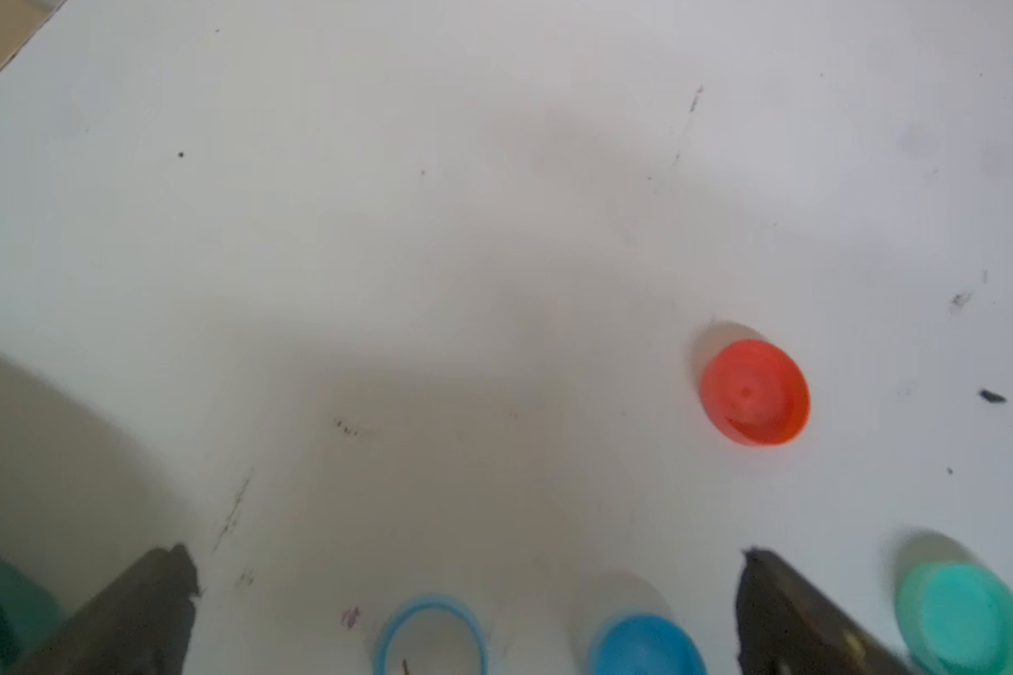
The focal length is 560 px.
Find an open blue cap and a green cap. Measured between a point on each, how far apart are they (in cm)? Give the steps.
Open blue cap: at (429, 671), depth ≈ 12.7 cm
Green cap: at (966, 631), depth ≈ 13.6 cm
Gap in the image plane ≈ 13.0 cm
Depth gap = 13.6 - 12.7 = 0.9 cm
Straight-line distance = √(gap in the image plane² + depth gap²) = √(13.0² + 0.9²) = 13.0 cm
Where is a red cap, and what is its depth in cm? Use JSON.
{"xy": [755, 394], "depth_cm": 15.6}
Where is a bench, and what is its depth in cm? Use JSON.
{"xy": [531, 64], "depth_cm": 20.6}
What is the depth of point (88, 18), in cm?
21.3
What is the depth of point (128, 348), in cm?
16.1
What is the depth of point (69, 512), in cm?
14.3
